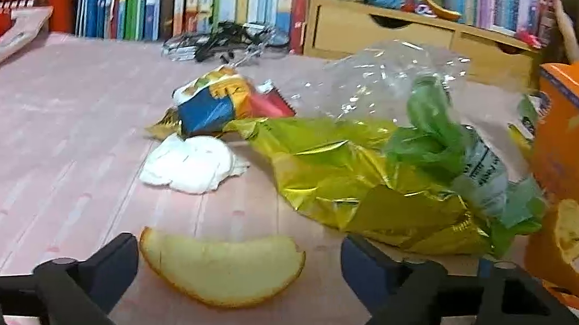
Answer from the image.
Q: A horizontal scan of the image sees the white tissue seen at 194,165 before the yellow-green foil wrapper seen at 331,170. At which edge, left or right, does the scan finish?
A: right
Q: To slip past the pink cloth seen at 15,170 without contact, should the gripper travel along the left or right part of the frame?
A: right
Q: Someone sharing the camera's viewpoint is told to glance toward the pink cloth seen at 15,170. With 12 o'clock straight ahead, should they glance nearer 9 o'clock or 3 o'clock?
A: 9 o'clock
Q: Suppose a robot must pull the white tissue, not push it, so it lines up with the image centre. Which side of the white tissue should the gripper hold, left or right?
A: right
